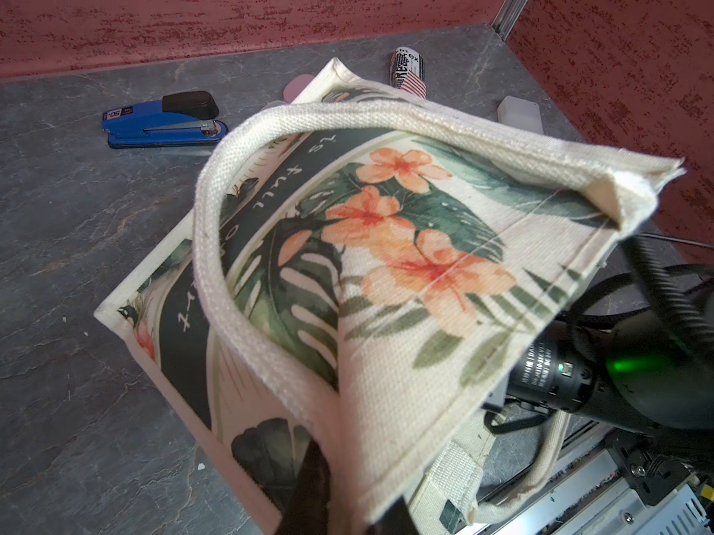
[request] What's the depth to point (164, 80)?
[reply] Approximately 18.3 inches.
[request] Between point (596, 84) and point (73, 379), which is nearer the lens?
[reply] Point (73, 379) is the nearer one.
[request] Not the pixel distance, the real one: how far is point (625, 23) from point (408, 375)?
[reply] Estimated: 32.1 inches.
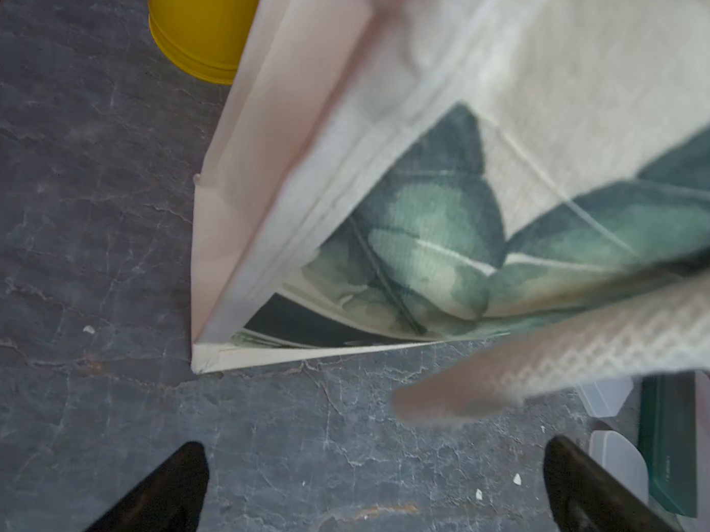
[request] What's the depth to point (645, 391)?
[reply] Approximately 16.7 inches.
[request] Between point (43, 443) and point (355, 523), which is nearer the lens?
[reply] Point (43, 443) is the nearer one.
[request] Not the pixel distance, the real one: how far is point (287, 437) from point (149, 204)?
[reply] Estimated: 7.0 inches.
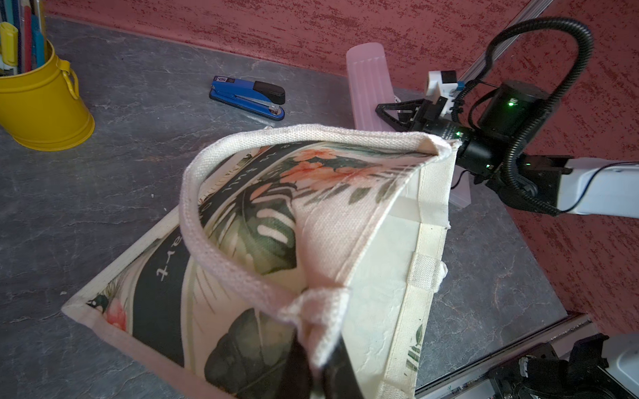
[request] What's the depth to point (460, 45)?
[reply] Approximately 28.0 inches.
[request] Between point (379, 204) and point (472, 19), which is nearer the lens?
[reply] Point (379, 204) is the nearer one.
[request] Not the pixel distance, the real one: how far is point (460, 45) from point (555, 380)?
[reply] Estimated: 31.5 inches.
